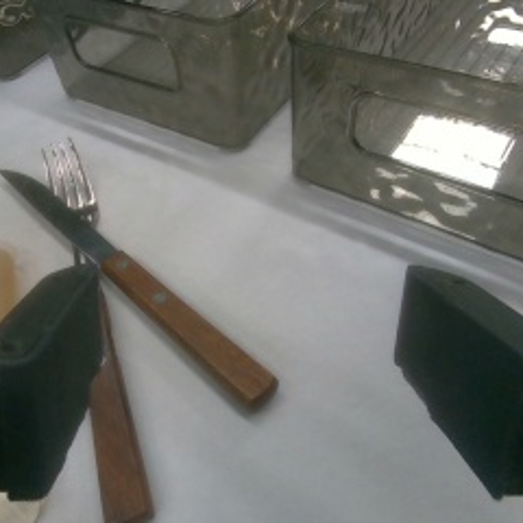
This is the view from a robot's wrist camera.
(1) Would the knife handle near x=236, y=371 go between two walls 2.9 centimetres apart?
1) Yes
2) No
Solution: 1
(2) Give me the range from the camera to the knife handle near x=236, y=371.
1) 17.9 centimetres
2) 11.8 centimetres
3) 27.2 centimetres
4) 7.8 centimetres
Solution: 1
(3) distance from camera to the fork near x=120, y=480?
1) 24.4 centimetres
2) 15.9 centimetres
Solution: 2
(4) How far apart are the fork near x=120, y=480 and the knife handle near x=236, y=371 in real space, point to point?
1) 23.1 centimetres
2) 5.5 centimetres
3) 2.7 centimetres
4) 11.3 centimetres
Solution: 2
